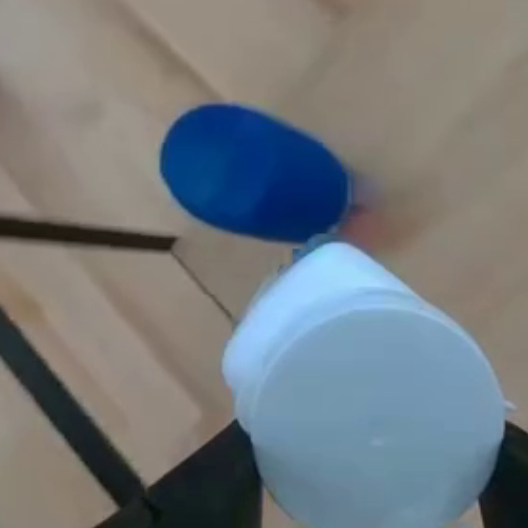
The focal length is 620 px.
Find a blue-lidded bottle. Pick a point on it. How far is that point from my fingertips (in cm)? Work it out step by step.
Where the fingertips would meet: pixel (377, 443), depth ~ 10.9 cm
Blue-lidded bottle: pixel (257, 179), depth ~ 19.2 cm
Forward = object depth - fingertip depth = 19.2 - 10.9 = 8.3 cm
Right of the fingertips ~ -2.9 cm
Down from the fingertips ~ -6.8 cm
Total distance = sqrt(forward**2 + right**2 + down**2) = sqrt(8.3**2 + (-2.9)**2 + (-6.8)**2) = 11.1 cm
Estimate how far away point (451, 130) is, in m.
0.26
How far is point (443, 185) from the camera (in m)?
0.26
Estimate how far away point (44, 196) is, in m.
0.40
